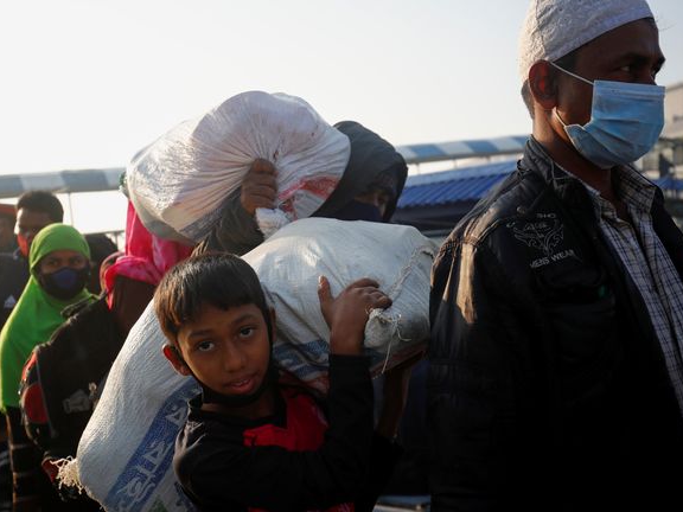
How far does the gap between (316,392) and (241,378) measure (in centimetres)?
24

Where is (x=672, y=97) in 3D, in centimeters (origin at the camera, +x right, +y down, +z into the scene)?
(1847, -882, 4888)

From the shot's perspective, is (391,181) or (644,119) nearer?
(644,119)

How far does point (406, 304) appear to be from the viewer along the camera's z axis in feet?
5.96

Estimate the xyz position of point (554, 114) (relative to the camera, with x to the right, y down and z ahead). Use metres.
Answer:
(0.45, -0.30, 1.85)

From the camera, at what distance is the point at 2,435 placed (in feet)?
14.0

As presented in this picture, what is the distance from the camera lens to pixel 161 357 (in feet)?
6.37

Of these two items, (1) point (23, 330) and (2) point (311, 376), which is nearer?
(2) point (311, 376)

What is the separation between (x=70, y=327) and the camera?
10.2 ft

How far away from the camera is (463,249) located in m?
1.72

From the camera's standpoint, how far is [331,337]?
5.70 feet

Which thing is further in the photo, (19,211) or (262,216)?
(19,211)

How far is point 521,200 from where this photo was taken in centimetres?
174

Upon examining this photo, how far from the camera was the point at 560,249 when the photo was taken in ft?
5.49

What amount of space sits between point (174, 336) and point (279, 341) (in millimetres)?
224

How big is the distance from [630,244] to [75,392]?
2.12m

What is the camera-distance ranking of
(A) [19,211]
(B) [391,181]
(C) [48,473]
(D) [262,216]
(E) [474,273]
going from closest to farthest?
(E) [474,273]
(D) [262,216]
(B) [391,181]
(C) [48,473]
(A) [19,211]

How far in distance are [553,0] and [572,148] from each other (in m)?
0.31

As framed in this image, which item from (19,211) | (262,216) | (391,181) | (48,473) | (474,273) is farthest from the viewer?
(19,211)

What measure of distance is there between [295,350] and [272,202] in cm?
51

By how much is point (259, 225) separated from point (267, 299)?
38 centimetres

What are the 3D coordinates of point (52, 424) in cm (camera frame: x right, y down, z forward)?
(-104, 61, 314)

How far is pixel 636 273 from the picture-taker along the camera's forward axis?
1.77 metres
